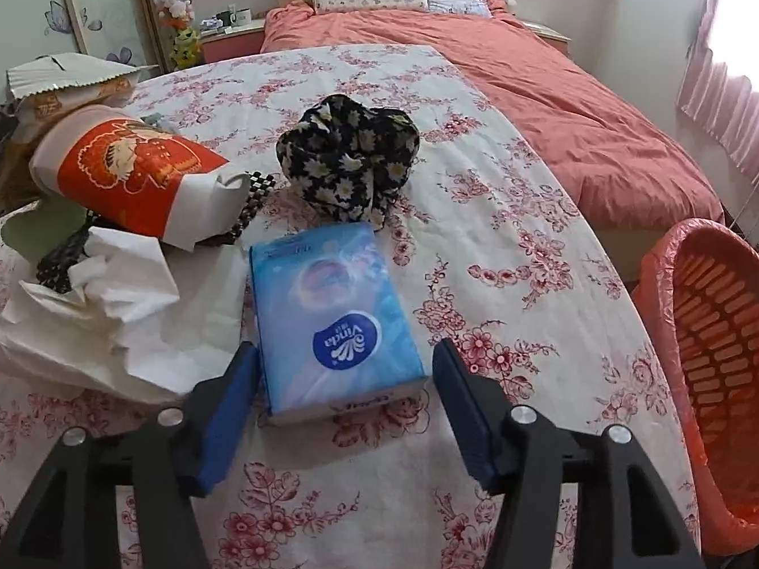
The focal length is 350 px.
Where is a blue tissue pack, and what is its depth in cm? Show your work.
Pixel: (332, 314)
Opposite edges: (257, 336), (400, 302)
Size in the image = sqrt((400 - 257)**2 + (336 - 302)**2) = 147 px
Physical size ~ 5.1 cm
Distance = focal length * physical size / size in the image = 350 * 5.1 / 147 = 12.1 cm
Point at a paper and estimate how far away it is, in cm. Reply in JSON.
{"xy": [93, 314], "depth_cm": 8.5}
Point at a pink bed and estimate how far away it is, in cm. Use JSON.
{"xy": [520, 86], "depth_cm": 94.5}
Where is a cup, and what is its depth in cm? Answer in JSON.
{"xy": [133, 177], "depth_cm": 11.0}
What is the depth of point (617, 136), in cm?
74.8
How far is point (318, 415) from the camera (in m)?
0.107
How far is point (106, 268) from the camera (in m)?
0.092
